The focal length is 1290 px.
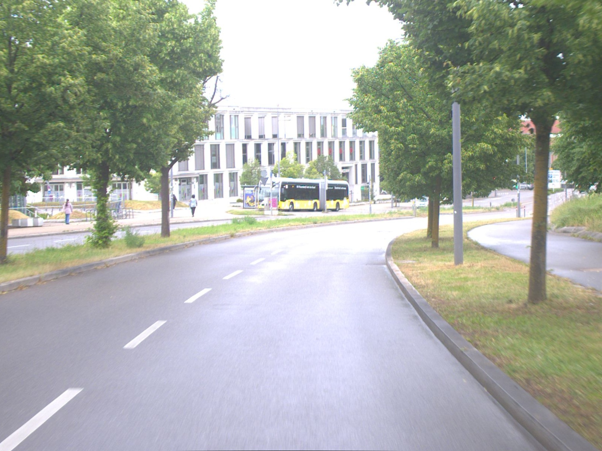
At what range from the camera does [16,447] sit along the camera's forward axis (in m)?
7.78

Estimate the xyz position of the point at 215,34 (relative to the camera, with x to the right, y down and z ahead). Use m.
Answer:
(-2.32, -5.18, 35.08)

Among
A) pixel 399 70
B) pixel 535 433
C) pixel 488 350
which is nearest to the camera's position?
pixel 535 433

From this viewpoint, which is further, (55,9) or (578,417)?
(55,9)

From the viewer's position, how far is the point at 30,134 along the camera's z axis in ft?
83.2

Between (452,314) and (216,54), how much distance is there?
2009cm

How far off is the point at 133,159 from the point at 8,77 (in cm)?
1163

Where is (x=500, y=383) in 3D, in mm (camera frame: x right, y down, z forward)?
(1551, 1221, 10038)

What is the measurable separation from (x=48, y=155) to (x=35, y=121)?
3.04 feet

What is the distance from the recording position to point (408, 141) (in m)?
33.7

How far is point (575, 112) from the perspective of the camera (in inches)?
534

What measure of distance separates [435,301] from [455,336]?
4222 mm

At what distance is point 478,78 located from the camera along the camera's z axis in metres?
16.2

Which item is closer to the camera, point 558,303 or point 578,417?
point 578,417

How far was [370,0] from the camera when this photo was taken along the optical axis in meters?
16.4

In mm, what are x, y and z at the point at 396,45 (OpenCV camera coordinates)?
(2555, -4785, 34473)

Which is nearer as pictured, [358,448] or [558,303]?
[358,448]

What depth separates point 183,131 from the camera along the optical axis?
1729 inches

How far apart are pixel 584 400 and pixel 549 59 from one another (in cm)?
528

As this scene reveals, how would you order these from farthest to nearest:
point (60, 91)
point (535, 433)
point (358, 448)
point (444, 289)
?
point (60, 91) → point (444, 289) → point (535, 433) → point (358, 448)

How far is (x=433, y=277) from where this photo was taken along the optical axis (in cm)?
2349

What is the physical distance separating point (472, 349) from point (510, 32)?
11.3 feet

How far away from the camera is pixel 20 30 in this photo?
24625mm
